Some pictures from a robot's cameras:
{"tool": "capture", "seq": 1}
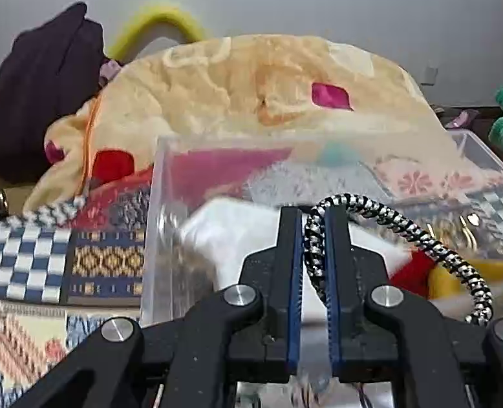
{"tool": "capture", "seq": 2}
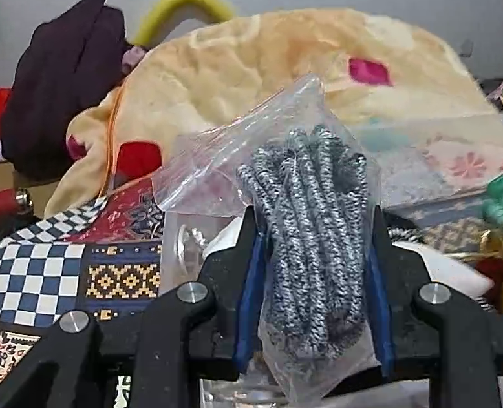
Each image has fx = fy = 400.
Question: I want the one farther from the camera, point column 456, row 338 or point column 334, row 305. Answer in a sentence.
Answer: Point column 334, row 305, it's more distant.

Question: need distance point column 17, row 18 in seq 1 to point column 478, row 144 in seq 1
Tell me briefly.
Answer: Roughly 1659 mm in a straight line.

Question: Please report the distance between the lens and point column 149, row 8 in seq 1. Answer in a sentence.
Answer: I'd say 1369 mm.

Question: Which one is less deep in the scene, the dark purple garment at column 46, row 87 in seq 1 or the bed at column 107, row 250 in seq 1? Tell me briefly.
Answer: The bed, it seems.

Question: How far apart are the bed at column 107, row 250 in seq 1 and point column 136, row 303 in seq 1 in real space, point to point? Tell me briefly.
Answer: Somewhere around 53 mm.

